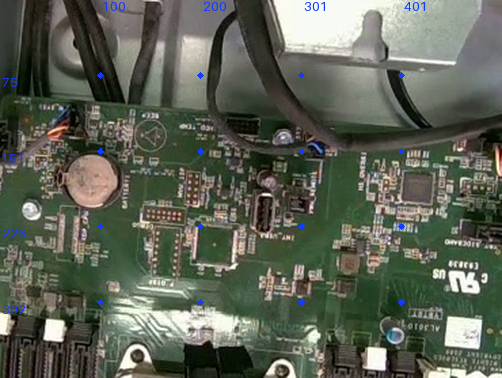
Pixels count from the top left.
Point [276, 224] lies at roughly 209 mm from the camera.
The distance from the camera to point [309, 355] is 213 mm.
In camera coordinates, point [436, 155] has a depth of 211 mm.
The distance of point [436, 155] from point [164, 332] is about 123 mm.
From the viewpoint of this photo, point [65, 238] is 204 mm away.
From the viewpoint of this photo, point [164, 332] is 209 mm away.
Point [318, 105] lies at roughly 220 mm from the camera.
